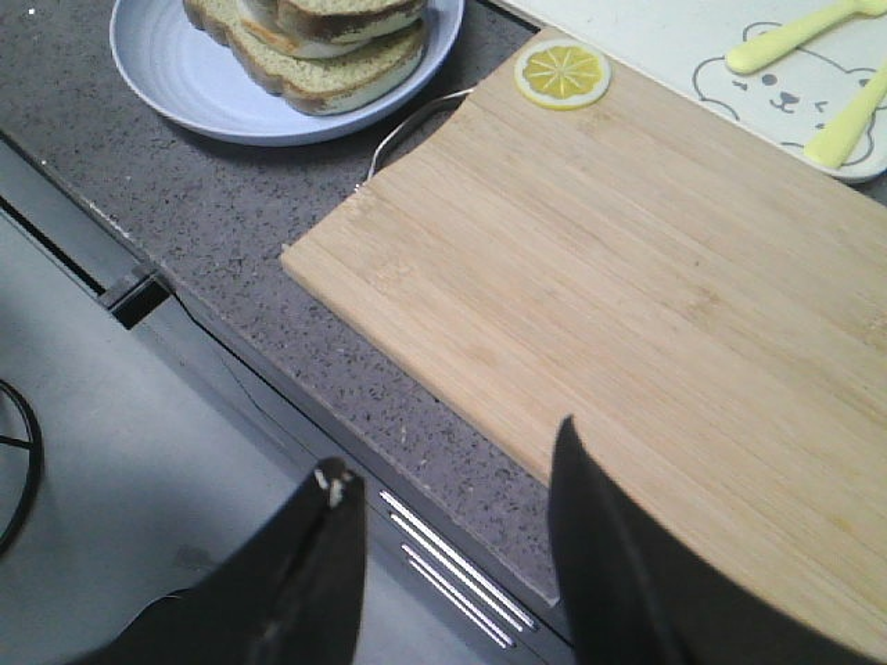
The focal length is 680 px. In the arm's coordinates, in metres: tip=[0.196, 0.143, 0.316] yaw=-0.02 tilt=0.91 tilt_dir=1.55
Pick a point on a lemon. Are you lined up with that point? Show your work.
Lemon: pixel (561, 75)
Where the gripper would land, going straight down: (459, 641)
Gap right in the image ≈ 0.071 m
Gap up in the image ≈ 0.310 m
Image right, in the arm's axes = (cos(yaw), sin(yaw)) = (cos(-0.02), sin(-0.02)) = (1.000, -0.020)
Image up, in the arm's axes = (-sin(yaw), cos(yaw)) = (0.020, 1.000)
Move = gap right · image right + gap up · image up = 0.071 · (1.000, -0.020) + 0.310 · (0.020, 1.000) = (0.077, 0.309) m
New position = tip + move = (0.196, 0.143) + (0.077, 0.309) = (0.273, 0.452) m
Distance to move = √(0.077² + 0.309²) = 0.318 m
Lined up (within 0.02 m)? 0.318 ≥ 0.02, so no
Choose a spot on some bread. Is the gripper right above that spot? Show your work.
Bread: pixel (340, 83)
Where the gripper would land, going straight down: (459, 641)
Gap right in the image ≈ -0.065 m
Gap up in the image ≈ 0.308 m
Image right, in the arm's axes = (cos(yaw), sin(yaw)) = (cos(-0.02), sin(-0.02)) = (1.000, -0.020)
Image up, in the arm's axes = (-sin(yaw), cos(yaw)) = (0.020, 1.000)
Move = gap right · image right + gap up · image up = -0.065 · (1.000, -0.020) + 0.308 · (0.020, 1.000) = (-0.059, 0.309) m
New position = tip + move = (0.196, 0.143) + (-0.059, 0.309) = (0.137, 0.452) m
Distance to move = √((-0.059)² + 0.309²) = 0.315 m
Lined up (within 0.02 m)? 0.315 ≥ 0.02, so no
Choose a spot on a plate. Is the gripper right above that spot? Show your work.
Plate: pixel (189, 76)
Where the gripper would land, going straight down: (459, 641)
Gap right in the image ≈ -0.169 m
Gap up in the image ≈ 0.338 m
Image right, in the arm's axes = (cos(yaw), sin(yaw)) = (cos(-0.02), sin(-0.02)) = (1.000, -0.020)
Image up, in the arm's axes = (-sin(yaw), cos(yaw)) = (0.020, 1.000)
Move = gap right · image right + gap up · image up = -0.169 · (1.000, -0.020) + 0.338 · (0.020, 1.000) = (-0.162, 0.341) m
New position = tip + move = (0.196, 0.143) + (-0.162, 0.341) = (0.034, 0.484) m
Distance to move = √((-0.162)² + 0.341²) = 0.378 m
Lined up (within 0.02 m)? 0.378 ≥ 0.02, so no
